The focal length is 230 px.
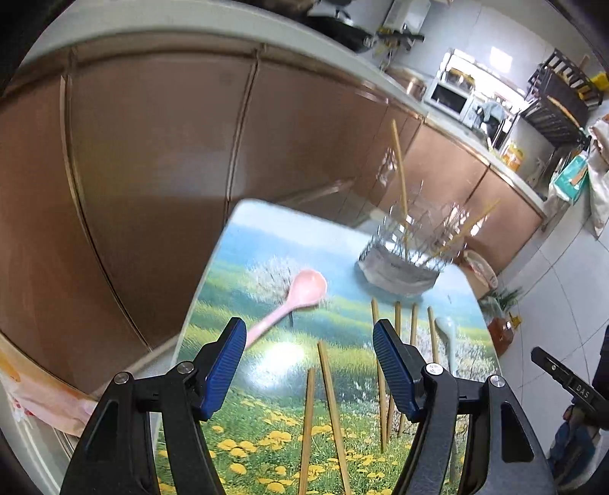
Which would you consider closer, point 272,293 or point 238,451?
point 238,451

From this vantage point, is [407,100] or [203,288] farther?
[407,100]

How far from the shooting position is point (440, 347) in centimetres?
34.7

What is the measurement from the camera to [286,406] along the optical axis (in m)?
0.222

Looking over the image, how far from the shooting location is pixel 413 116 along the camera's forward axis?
0.877 metres

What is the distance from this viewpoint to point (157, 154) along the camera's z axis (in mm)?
237

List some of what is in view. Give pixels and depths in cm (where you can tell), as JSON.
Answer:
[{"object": "wire utensil basket", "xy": [407, 251]}, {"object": "white spoon", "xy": [447, 331], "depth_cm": 35.6}, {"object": "pink spoon", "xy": [301, 293], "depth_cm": 32.3}]

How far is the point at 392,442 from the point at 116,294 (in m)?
0.480

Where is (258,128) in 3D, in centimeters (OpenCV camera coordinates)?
(-8.5, -22.2, 34.6)

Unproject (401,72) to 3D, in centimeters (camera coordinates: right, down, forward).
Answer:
(62.7, -127.1, 112.0)

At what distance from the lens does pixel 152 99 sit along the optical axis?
0.177 metres

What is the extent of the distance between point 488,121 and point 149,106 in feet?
5.452

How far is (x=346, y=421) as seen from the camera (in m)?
0.226

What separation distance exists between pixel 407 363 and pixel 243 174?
40.8 cm

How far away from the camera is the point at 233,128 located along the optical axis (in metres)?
0.306

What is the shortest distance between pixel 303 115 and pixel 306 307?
359mm

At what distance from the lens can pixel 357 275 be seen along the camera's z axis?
1.327 ft

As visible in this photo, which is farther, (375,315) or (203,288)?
(375,315)
